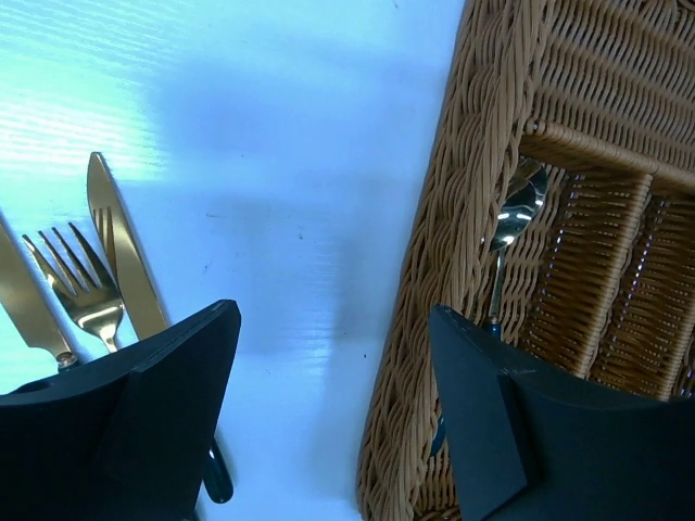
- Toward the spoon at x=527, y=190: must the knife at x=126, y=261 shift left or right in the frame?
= right
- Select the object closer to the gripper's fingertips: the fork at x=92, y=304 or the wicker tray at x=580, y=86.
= fork
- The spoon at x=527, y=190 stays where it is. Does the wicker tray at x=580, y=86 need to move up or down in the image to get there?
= down
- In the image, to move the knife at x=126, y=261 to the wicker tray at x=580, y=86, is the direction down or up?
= up
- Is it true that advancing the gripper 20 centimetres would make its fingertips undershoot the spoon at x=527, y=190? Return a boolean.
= false
